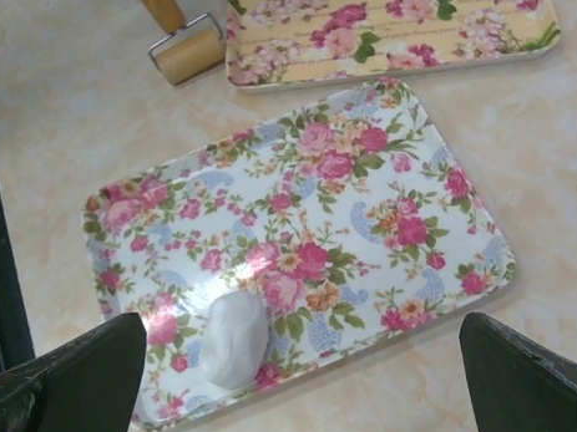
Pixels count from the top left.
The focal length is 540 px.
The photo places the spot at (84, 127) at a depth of 526 millimetres.
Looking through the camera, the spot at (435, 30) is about 502 millimetres away.
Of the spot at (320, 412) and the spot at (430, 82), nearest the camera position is the spot at (320, 412).
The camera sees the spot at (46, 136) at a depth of 528 millimetres.
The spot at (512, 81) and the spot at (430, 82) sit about 70 millimetres from each other.
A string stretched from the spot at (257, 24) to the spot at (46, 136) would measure 230 millimetres.
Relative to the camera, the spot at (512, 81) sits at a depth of 466 millimetres.
